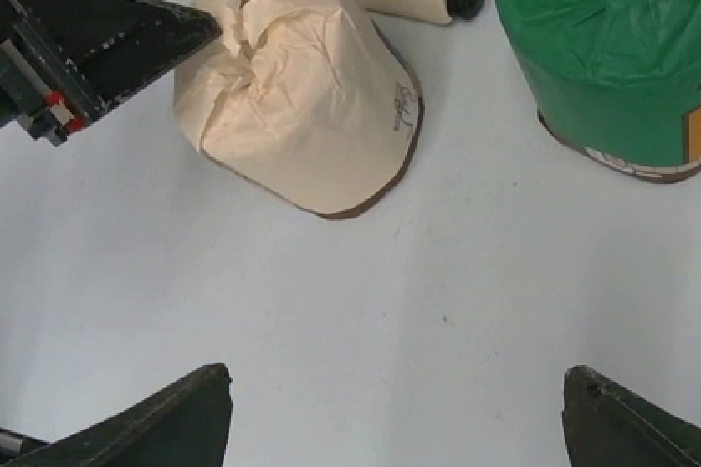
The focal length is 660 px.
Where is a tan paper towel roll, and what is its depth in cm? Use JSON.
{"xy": [300, 101], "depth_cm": 31.8}
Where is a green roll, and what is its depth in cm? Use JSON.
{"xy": [638, 5], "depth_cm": 24.2}
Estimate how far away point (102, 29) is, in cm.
30.2
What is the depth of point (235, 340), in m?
0.447
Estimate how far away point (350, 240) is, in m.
0.419
